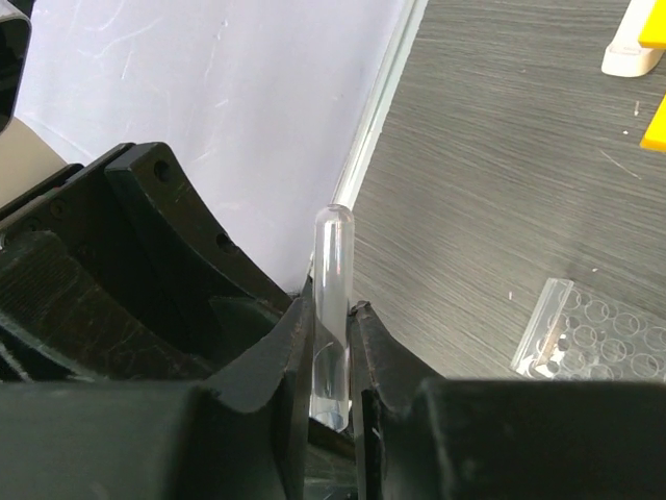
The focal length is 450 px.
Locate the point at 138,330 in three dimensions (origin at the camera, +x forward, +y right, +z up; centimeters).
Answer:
(12.4, -5.3, -2.2)

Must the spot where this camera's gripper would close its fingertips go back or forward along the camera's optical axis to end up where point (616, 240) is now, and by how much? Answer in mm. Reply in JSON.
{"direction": "forward", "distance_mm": 171}

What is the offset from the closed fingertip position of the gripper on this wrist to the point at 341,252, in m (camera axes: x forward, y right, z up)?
(0.001, 0.004, 0.019)

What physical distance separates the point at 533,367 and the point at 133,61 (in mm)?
444

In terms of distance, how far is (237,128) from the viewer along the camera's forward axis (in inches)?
20.07

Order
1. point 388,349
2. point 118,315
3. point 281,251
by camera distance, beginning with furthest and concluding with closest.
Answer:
point 281,251 → point 118,315 → point 388,349

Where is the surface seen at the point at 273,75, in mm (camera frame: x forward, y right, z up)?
(503, -66, 194)

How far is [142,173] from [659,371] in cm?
33.1

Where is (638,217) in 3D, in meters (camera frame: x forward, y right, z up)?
(0.311, 0.215, 0.023)

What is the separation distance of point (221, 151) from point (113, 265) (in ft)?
1.272

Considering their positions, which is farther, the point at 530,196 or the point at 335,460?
the point at 530,196

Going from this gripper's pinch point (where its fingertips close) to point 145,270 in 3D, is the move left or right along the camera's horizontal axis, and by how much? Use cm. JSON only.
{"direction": "left", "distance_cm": 6.4}

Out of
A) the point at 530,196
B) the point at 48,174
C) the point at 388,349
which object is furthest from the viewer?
the point at 530,196

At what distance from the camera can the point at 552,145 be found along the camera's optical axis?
1.185ft

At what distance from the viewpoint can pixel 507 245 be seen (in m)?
0.384

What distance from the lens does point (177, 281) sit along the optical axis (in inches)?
6.21

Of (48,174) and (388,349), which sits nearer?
(388,349)

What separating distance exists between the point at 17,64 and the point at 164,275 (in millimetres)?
74

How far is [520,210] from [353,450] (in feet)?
0.993

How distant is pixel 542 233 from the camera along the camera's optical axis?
0.361 metres

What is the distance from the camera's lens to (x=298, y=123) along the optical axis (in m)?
0.546

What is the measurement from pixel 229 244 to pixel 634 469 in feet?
0.472

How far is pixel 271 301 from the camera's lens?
0.156m

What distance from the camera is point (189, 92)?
18.24 inches

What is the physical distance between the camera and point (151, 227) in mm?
147

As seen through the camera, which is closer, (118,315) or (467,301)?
(118,315)

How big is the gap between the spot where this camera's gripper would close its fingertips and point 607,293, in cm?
26.5
